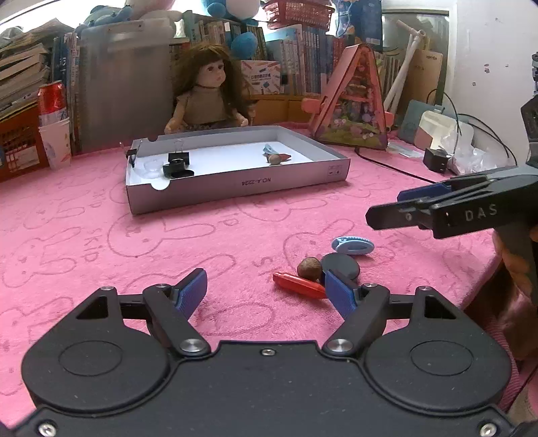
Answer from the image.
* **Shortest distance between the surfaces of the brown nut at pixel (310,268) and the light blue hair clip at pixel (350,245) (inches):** 1.3
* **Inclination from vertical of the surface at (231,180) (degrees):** 1
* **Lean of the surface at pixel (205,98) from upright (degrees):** 5
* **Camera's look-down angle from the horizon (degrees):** 32
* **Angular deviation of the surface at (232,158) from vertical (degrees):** 89
